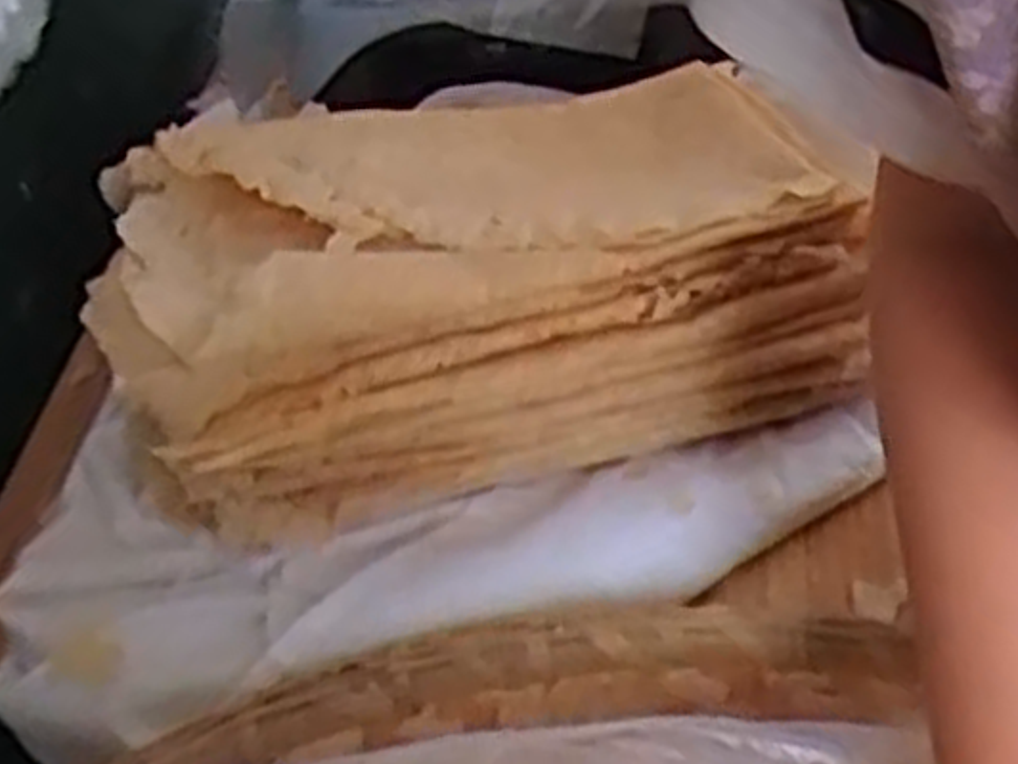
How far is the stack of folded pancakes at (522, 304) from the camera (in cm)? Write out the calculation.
Endpoints: (84, 323), (862, 248)
Physical size: about 34.2 cm
Apparent size = sqrt((862 - 84)^2 + (323 - 248)^2) = 782 px
Focal length: about 1490 px
Distance from the camera = focal length * physical size / apparent size = 1490 * 34.2 / 782 = 65.2 cm
